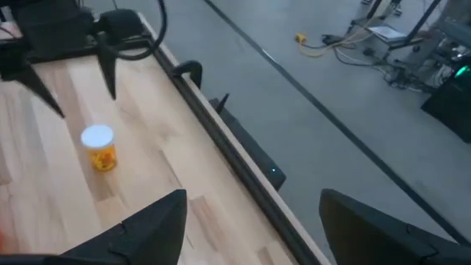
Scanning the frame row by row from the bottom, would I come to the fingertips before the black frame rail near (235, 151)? Yes.
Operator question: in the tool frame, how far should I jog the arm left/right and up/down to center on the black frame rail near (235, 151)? 0.004 meters right and 0.117 meters down.
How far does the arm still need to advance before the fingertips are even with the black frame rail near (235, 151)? ~0.371 meters.
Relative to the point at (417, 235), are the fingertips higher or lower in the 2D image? Higher.
